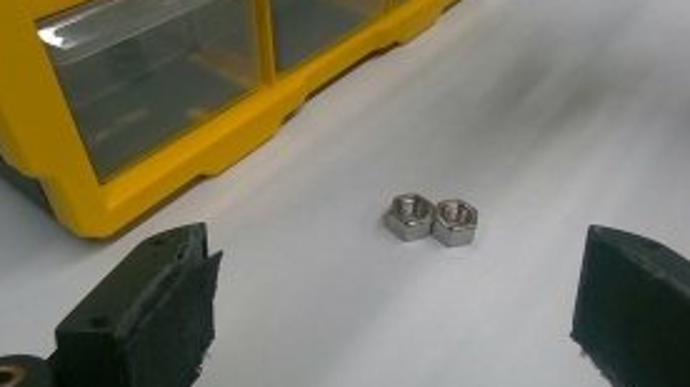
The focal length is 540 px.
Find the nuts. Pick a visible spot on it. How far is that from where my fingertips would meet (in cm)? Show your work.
Where the fingertips would meet: at (393, 261), depth: about 11.4 cm
Nuts: at (423, 218), depth: about 26.2 cm
Forward = object depth - fingertip depth = 26.2 - 11.4 = 14.8 cm
Right of the fingertips: about 2.7 cm
Down from the fingertips: about -1.1 cm
Straight-line distance = sqrt(forward^2 + right^2 + down^2) = sqrt(14.8^2 + 2.7^2 + (-1.1)^2) = 15.1 cm
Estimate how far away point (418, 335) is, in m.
0.23
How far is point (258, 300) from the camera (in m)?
0.24
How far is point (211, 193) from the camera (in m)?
0.29
